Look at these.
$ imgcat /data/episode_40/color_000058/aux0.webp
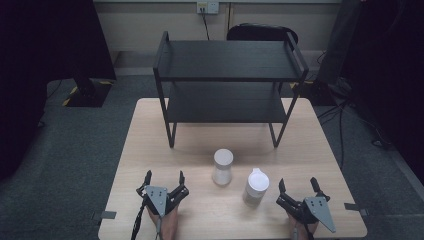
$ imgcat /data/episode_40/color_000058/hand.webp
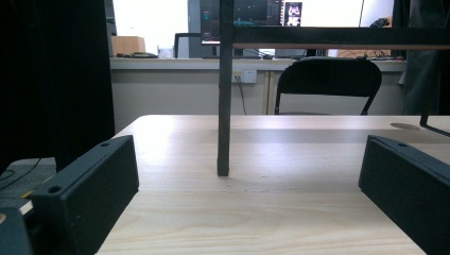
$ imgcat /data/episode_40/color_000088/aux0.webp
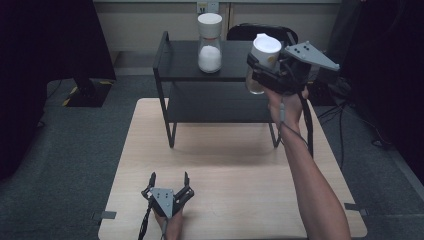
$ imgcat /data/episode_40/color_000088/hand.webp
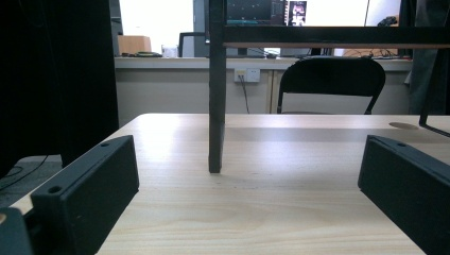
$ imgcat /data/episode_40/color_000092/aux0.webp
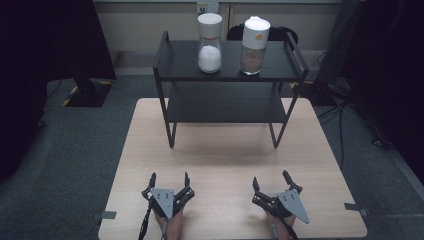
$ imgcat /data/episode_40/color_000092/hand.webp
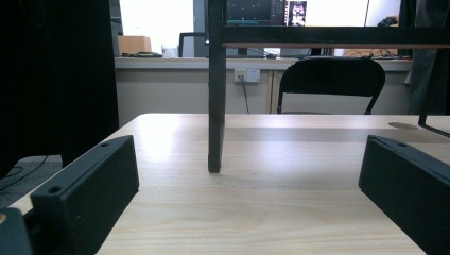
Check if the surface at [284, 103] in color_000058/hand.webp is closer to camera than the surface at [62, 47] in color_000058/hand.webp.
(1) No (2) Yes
(1) No
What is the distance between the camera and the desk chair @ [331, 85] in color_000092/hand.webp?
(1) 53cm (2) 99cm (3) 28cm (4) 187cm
(2) 99cm
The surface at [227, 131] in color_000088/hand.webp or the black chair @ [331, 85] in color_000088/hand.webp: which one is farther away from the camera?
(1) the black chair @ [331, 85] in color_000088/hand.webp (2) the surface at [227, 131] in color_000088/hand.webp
(1) the black chair @ [331, 85] in color_000088/hand.webp
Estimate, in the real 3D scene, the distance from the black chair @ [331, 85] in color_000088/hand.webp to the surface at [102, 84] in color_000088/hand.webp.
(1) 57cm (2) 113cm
(2) 113cm
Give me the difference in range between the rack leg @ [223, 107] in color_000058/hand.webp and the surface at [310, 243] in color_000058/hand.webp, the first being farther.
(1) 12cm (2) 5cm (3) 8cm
(3) 8cm
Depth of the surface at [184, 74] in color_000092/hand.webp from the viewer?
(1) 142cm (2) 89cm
(1) 142cm
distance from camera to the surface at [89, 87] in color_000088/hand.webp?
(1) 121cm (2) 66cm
(1) 121cm
